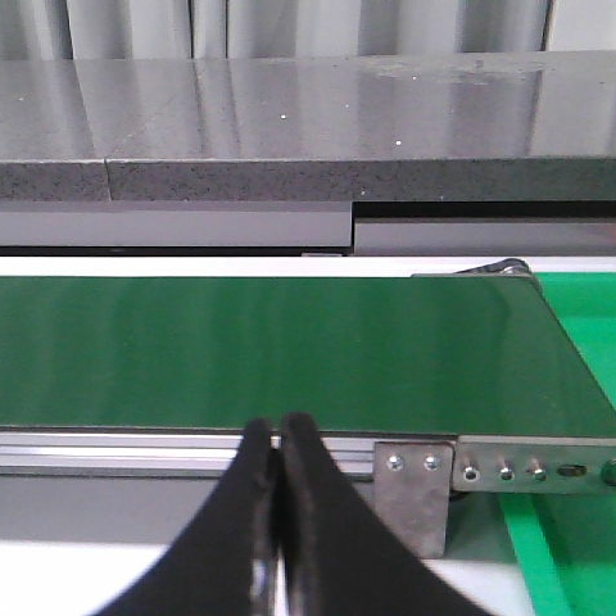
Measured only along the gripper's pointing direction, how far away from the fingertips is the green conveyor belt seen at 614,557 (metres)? For the fingertips to be even with the green conveyor belt seen at 614,557, the arm must advance 0.139 m.
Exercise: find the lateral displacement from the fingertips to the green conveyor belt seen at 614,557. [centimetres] The lateral offset of the green conveyor belt seen at 614,557 from the gripper fingertips is 15.5 cm to the right.
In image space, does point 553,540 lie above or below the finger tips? Point 553,540 appears below the finger tips in the picture.
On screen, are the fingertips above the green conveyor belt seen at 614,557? Yes.
